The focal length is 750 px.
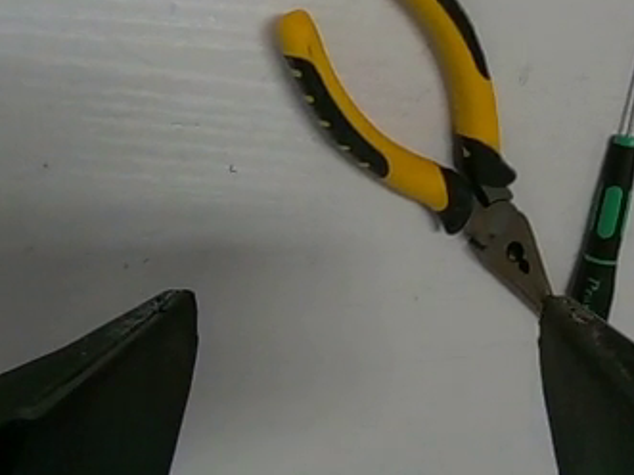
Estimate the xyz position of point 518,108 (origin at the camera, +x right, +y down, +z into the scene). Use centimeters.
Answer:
(7.2, -4.7, 26.4)

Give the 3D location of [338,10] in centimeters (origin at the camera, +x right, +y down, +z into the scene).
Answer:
(0.7, -7.0, 23.0)

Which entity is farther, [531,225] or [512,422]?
[512,422]

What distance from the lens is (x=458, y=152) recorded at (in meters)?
0.263

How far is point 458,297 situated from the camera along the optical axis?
28.7 cm

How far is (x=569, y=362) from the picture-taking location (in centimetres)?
11.9

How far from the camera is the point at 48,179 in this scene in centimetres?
22.2

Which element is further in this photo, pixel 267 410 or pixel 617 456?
pixel 267 410

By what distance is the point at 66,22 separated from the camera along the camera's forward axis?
0.208 metres

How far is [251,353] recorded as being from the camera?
0.266 metres

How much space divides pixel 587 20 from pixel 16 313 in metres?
0.213

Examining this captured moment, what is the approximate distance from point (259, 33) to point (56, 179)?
2.84 inches

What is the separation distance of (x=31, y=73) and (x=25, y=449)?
14.8cm

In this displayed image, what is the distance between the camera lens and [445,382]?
0.300 m

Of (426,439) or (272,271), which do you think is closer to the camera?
(272,271)

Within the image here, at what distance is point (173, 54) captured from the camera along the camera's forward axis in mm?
220

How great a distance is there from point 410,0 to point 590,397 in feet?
0.508

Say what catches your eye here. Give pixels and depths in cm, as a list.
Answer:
- thin black screwdriver (608, 209): 28.3 cm
